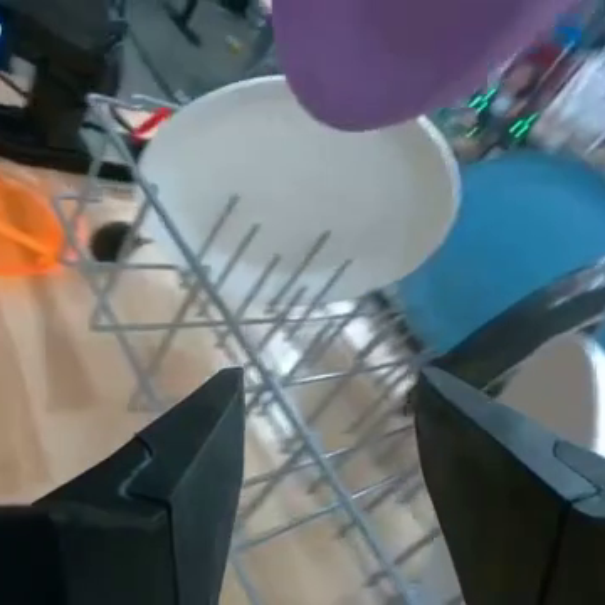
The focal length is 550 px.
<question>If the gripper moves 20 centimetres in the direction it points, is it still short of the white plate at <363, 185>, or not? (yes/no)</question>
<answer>Yes</answer>
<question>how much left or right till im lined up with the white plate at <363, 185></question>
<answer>I'd say 1.4 inches to the right.</answer>
